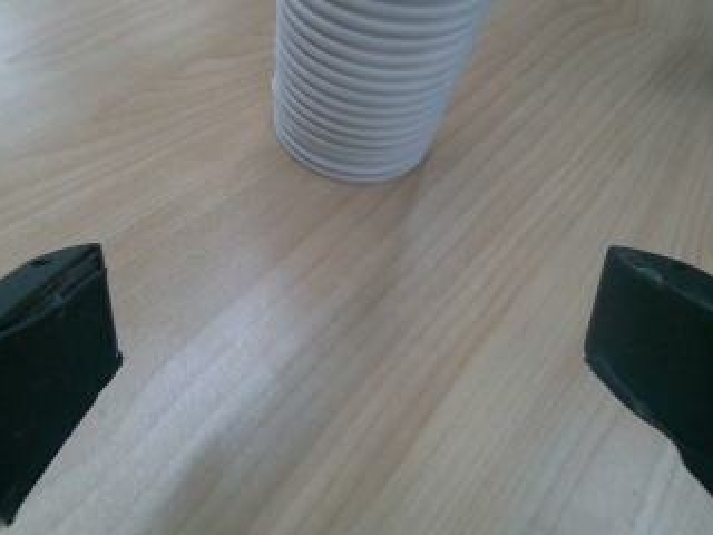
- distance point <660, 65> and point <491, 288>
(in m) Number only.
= 0.202
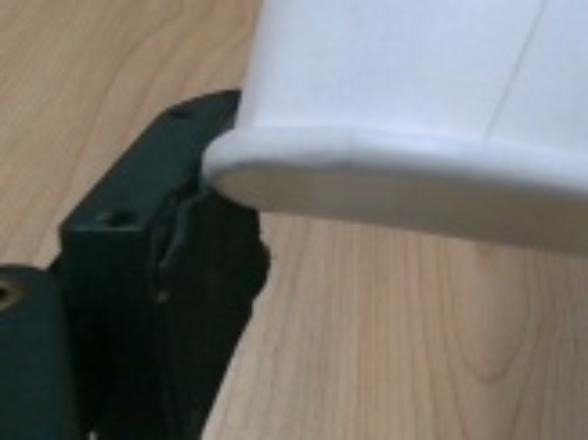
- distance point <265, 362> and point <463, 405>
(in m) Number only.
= 0.055
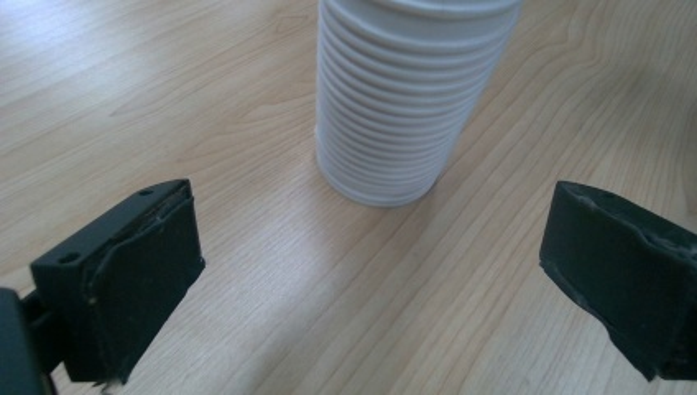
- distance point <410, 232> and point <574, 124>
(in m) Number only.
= 0.150
